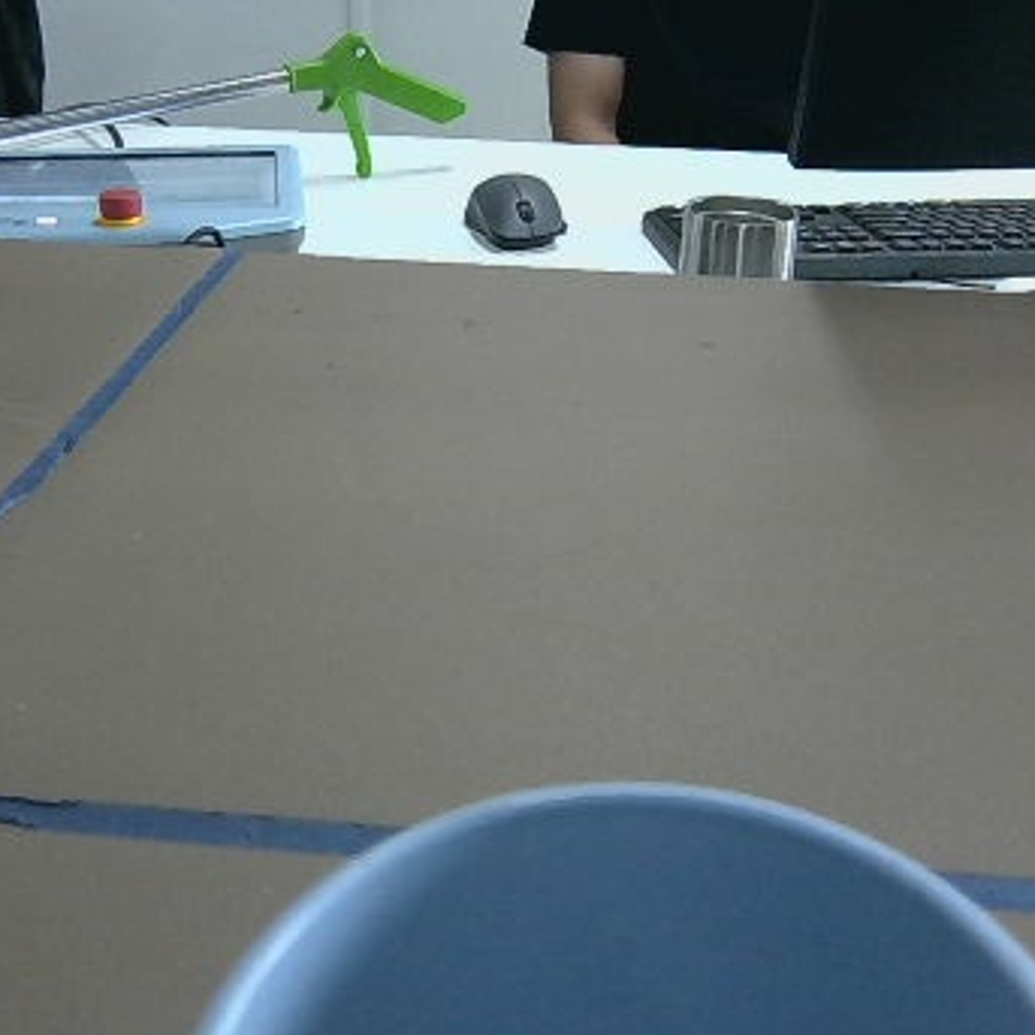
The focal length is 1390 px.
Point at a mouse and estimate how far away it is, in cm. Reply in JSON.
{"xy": [514, 206], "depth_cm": 103.6}
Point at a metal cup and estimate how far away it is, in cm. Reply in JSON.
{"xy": [737, 236], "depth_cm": 68.7}
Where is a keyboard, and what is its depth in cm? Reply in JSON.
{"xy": [918, 236], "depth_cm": 100.9}
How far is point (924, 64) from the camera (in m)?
0.70
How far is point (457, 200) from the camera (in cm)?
114.3
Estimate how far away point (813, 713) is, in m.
0.35
